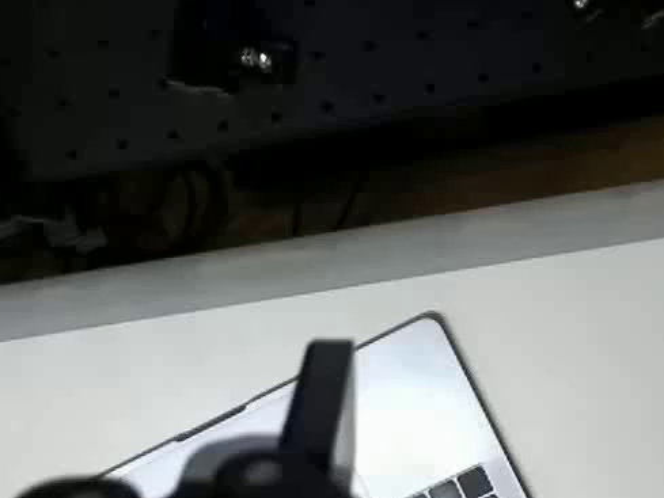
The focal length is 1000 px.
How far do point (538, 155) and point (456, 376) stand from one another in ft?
2.894

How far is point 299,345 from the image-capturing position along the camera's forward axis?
2.004ft

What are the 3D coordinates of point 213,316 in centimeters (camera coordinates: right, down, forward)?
(-7.1, 4.2, 62.0)

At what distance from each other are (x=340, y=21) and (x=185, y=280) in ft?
0.601

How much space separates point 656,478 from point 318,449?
501 mm

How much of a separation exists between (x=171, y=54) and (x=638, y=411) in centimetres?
34.7

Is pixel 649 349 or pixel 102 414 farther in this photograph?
pixel 102 414

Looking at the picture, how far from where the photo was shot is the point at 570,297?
0.583 metres

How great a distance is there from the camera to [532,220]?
590 mm

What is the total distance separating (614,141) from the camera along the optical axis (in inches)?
55.17

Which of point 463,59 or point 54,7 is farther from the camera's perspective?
point 54,7

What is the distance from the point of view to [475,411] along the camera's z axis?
1.927ft

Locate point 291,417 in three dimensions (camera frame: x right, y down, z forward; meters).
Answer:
(-0.005, 0.022, 0.133)

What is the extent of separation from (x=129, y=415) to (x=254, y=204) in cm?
87.0

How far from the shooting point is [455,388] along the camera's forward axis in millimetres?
590

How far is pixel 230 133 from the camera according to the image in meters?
0.594

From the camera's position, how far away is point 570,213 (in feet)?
1.923

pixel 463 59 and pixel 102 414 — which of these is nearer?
pixel 463 59

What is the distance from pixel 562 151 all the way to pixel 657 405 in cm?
88.2

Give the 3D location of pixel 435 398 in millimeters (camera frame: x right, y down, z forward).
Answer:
(62, 90, 592)

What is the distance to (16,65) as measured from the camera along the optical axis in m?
0.631
